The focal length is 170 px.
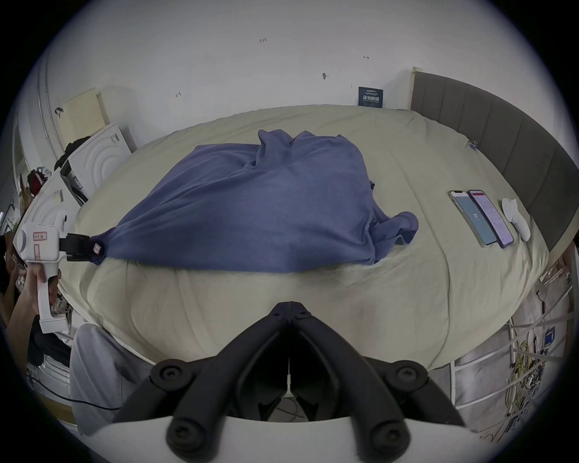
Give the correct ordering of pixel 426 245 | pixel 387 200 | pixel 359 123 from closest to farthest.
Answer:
1. pixel 426 245
2. pixel 387 200
3. pixel 359 123

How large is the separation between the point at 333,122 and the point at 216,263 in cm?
57.4

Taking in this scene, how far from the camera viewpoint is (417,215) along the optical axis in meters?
0.231

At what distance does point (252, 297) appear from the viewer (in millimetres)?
183

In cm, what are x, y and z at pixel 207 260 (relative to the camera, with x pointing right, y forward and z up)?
(-10.9, 20.7, -3.9)

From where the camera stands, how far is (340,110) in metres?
0.641

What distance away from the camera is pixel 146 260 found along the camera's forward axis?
0.215 metres

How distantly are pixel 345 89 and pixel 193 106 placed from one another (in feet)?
3.402

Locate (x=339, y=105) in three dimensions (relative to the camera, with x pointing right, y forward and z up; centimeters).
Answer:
(28.0, 77.3, 71.3)

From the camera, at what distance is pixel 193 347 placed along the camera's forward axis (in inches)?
5.77

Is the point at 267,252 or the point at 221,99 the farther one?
the point at 221,99

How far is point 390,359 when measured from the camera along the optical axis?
0.124m

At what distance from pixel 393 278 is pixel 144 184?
25.93 inches

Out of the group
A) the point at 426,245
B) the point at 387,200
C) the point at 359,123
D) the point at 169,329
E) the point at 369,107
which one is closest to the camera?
the point at 169,329

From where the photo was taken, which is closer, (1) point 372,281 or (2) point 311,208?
(1) point 372,281

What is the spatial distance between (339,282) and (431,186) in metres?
0.301

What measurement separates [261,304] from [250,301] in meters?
0.013

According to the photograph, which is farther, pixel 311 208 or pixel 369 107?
pixel 369 107

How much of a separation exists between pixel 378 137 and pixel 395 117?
36.2cm

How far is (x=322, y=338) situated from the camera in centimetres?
6.7

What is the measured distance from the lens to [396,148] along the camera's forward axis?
0.370 m

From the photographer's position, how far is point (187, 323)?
16.5 cm

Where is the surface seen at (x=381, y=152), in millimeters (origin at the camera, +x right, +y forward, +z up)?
(228, 355, 196)
